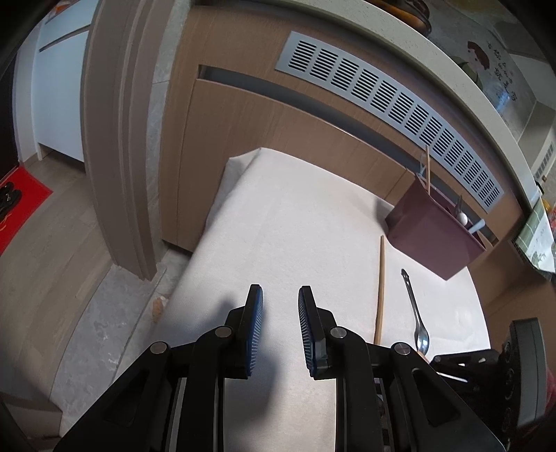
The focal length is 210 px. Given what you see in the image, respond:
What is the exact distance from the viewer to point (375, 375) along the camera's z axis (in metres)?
0.065

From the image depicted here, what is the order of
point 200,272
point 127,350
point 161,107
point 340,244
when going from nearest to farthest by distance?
point 200,272 < point 340,244 < point 161,107 < point 127,350

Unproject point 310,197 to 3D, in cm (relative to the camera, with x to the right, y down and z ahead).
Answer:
(4.7, -5.5, 30.9)

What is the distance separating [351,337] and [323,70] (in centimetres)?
36.4

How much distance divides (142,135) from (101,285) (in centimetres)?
54.9

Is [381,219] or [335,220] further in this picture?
[381,219]

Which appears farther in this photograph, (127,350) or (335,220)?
(127,350)

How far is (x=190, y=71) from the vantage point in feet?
0.941

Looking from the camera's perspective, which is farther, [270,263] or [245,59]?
[245,59]

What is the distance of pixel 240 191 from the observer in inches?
10.39

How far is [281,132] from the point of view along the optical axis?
35.8 centimetres

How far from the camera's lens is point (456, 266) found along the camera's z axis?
28.7 centimetres

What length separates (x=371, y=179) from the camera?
0.386 metres

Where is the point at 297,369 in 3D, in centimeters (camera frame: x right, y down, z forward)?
(1.5, 10.7, 14.6)

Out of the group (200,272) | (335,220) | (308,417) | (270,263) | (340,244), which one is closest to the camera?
(308,417)

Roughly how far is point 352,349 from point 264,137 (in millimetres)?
379

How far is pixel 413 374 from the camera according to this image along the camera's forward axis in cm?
5.0

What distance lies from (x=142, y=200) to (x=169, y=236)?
0.227m

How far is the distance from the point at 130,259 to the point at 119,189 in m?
0.291

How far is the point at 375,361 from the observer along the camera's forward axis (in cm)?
6.5

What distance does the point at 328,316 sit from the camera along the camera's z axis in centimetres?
9.1

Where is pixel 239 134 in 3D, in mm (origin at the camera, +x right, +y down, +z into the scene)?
(-75, -191, 372)

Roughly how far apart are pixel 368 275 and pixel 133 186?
1.470 feet
